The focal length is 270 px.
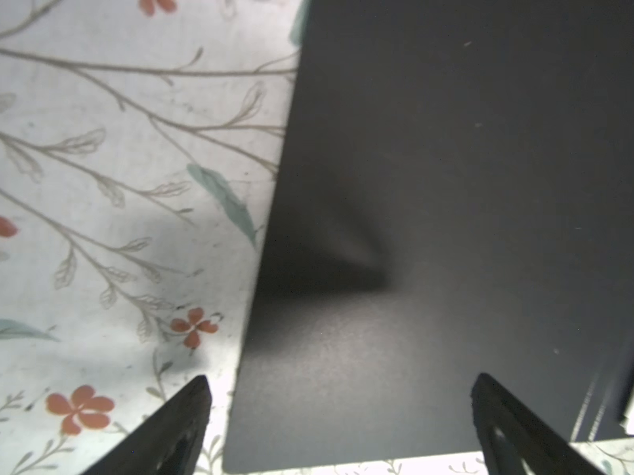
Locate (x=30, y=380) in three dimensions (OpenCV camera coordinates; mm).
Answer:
(-95, 45, 98)

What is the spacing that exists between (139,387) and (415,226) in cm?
12.5

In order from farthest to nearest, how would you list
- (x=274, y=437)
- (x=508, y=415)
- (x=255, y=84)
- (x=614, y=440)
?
1. (x=614, y=440)
2. (x=274, y=437)
3. (x=255, y=84)
4. (x=508, y=415)

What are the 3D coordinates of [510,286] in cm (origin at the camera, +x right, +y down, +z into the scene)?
(10.6, 2.5, 13.5)

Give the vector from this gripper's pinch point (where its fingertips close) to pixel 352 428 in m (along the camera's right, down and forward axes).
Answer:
(0.010, 0.038, 0.037)

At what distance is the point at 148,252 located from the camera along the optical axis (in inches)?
3.86

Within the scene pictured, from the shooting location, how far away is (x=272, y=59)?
94mm

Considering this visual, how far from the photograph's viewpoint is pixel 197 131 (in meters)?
0.094

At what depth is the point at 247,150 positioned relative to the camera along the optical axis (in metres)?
0.098

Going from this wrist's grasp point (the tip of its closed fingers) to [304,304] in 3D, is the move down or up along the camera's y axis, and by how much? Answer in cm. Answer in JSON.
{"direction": "up", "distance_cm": 2.4}

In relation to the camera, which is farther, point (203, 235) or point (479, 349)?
point (479, 349)

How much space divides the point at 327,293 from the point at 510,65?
0.409 feet

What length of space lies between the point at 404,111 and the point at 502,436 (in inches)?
4.28

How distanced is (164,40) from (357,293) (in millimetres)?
108

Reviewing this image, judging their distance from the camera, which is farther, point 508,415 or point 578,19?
point 578,19

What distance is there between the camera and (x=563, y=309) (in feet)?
0.484

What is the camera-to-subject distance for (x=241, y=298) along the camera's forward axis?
0.107m

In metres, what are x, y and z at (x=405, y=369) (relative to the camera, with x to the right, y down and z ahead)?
(0.045, 0.062, 0.131)

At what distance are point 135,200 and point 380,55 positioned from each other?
0.100 metres

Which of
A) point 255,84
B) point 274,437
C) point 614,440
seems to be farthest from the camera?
point 614,440

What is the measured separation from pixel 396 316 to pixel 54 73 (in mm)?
143

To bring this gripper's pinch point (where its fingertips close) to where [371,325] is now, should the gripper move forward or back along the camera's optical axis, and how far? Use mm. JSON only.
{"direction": "forward", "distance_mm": 28}

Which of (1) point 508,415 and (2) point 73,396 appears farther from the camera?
(2) point 73,396

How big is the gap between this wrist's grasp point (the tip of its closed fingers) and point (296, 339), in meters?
0.029

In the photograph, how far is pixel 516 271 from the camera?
13.4 centimetres

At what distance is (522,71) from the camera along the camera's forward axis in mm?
113

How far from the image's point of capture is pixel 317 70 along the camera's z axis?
0.318 ft
